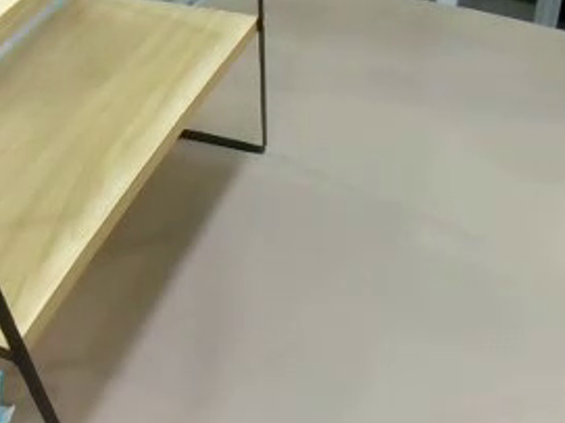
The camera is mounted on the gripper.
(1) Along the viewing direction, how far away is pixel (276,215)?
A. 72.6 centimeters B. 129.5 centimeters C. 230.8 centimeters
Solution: A. 72.6 centimeters
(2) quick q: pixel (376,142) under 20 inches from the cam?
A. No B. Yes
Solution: A. No
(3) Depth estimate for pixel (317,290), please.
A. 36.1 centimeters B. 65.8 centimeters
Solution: B. 65.8 centimeters
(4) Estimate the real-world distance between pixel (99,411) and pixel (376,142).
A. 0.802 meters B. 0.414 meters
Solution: B. 0.414 meters
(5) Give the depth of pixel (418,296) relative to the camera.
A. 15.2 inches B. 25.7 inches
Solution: B. 25.7 inches
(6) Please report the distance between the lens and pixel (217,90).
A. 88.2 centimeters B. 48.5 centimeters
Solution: A. 88.2 centimeters
